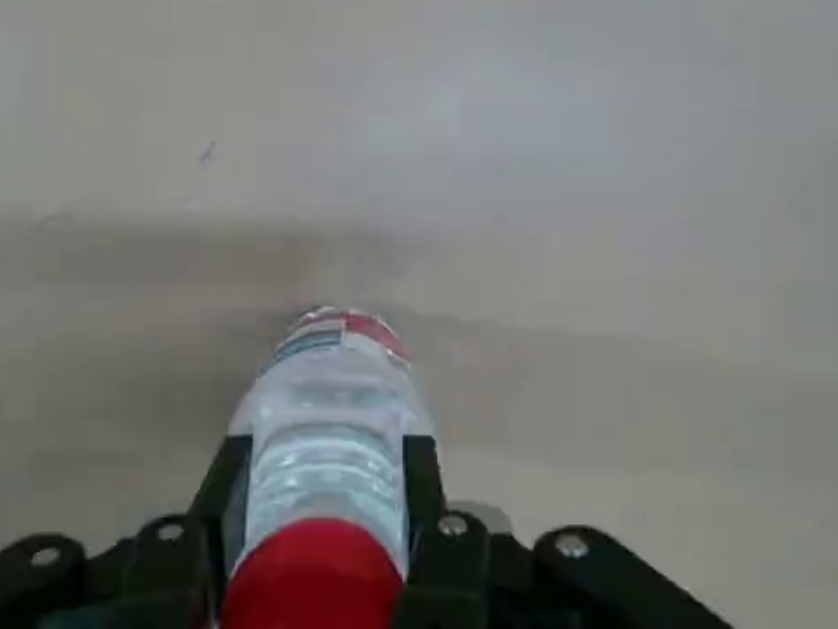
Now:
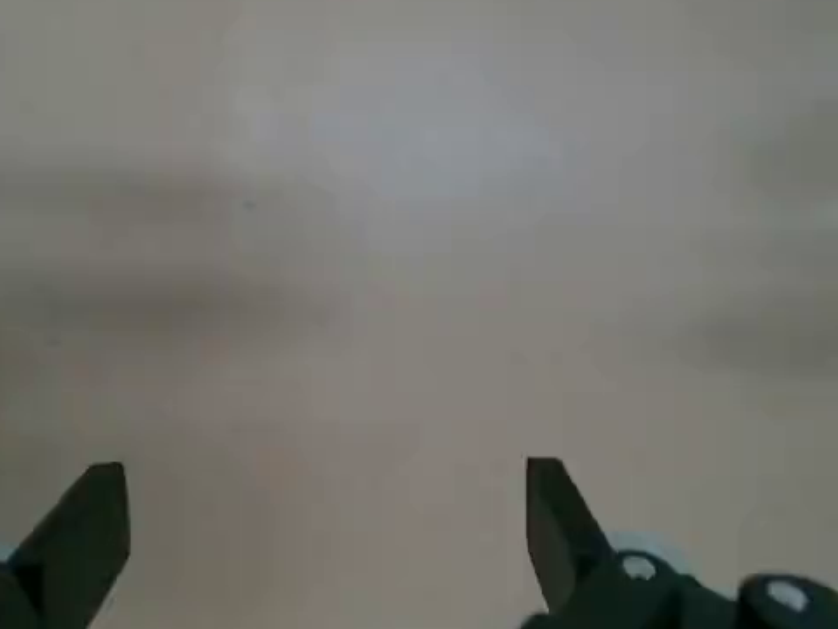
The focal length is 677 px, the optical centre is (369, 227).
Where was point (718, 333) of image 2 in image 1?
out of view
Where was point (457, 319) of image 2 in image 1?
[424, 163]
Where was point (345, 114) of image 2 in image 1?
out of view
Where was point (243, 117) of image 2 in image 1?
out of view
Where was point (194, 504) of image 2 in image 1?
[26, 445]
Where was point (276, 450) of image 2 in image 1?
[144, 366]
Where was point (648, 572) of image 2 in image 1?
on the gripper
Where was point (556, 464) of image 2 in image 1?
on the gripper
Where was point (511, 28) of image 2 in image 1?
out of view
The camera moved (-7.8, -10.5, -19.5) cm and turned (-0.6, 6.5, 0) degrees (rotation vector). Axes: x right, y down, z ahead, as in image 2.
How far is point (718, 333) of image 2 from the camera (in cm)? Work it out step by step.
Same point in image 1: out of view, so can't triangulate
Depth by eye: about 54.2 cm
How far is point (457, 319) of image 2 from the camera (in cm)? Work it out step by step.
Same point in image 1: (424, 163)
Lens distortion: small
Corrected for the turn = (424, 163) rotated by (0.6, -6.5, 0) degrees = (347, 156)
Disparity in y = 156 - 319 = -163 px
Pixels from centre = 156 - 227 = -71 px
Depth = (focal length * move down - pixels from centre * move ahead) / disparity = (677 * (-10.5) - (-71) * (-19.5)) / (-163) = (-7108.5 - 1384.5) / (-163) = -8493 / (-163) = 52.1 cm
